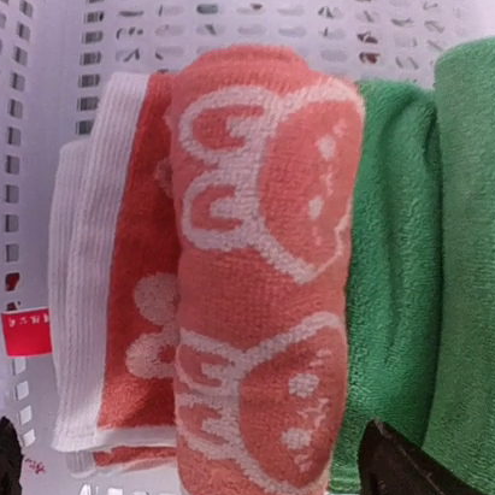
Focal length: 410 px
In the photo, the green towel at (479, 392) is found to the right of the gripper.
The TCP must translate sideways to align with the cloth at (113, 337), by 1 inch to the left.
In this image, the depth of the green towel at (479, 392) is roughly 4 inches.
